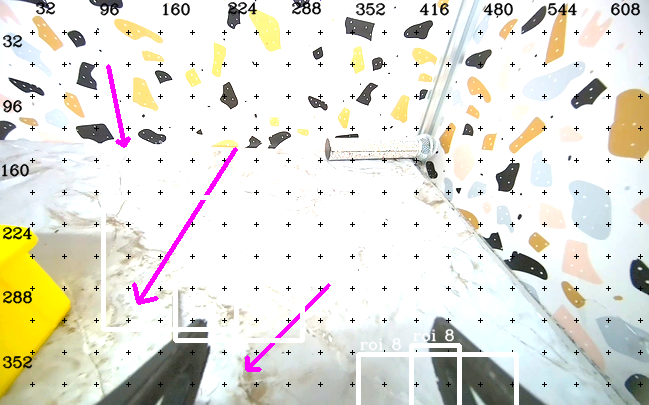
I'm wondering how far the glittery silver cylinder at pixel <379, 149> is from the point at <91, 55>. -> Around 508mm, point to point.
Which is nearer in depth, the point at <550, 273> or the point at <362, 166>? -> The point at <550, 273> is the nearer one.
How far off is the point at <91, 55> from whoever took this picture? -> About 372mm from the camera.
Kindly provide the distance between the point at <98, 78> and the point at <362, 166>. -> Just about 480mm.
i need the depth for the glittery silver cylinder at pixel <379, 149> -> Approximately 430mm.
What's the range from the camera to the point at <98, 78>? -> About 390mm from the camera.
